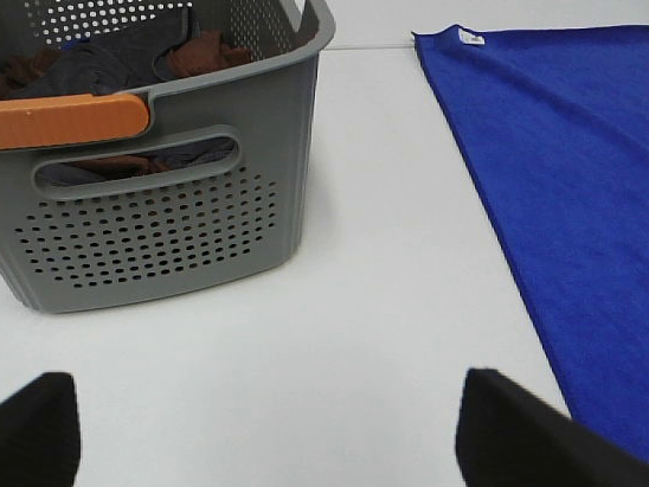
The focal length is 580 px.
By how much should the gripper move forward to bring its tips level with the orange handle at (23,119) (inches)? around 8.1 in
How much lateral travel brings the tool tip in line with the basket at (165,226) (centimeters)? 6.5 cm to the left
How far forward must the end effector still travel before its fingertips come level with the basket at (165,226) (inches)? around 10.8 in
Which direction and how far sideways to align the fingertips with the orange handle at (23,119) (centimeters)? 12.2 cm to the left
